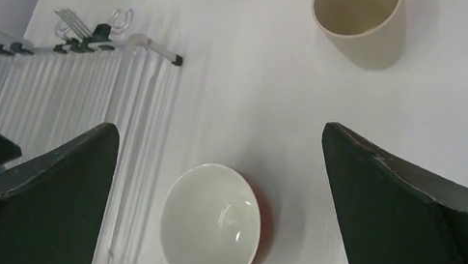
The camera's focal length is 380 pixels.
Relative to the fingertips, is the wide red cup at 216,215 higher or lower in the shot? Lower
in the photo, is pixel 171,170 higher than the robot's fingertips No
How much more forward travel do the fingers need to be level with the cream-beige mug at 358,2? 22.2 cm
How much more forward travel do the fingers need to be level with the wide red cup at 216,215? 7.1 cm
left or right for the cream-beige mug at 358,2 Right
